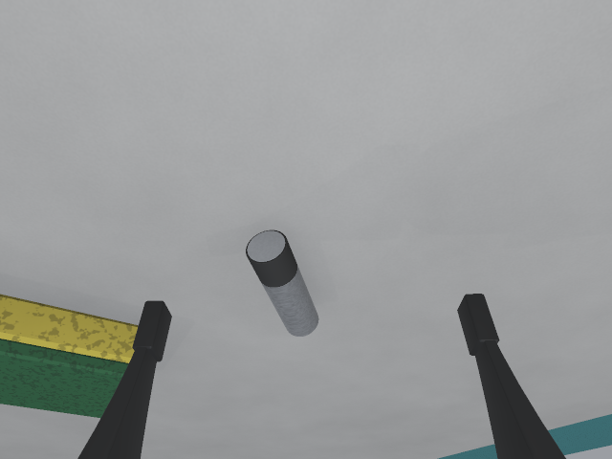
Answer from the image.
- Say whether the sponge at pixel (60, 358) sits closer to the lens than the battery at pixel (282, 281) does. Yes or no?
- no
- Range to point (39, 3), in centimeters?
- That's 8.6 centimeters.
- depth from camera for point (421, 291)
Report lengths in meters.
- The depth is 0.168 meters.
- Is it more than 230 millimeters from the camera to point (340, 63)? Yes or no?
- no
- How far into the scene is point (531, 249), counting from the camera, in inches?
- I'd say 5.8 inches.
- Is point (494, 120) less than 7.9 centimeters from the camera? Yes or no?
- no
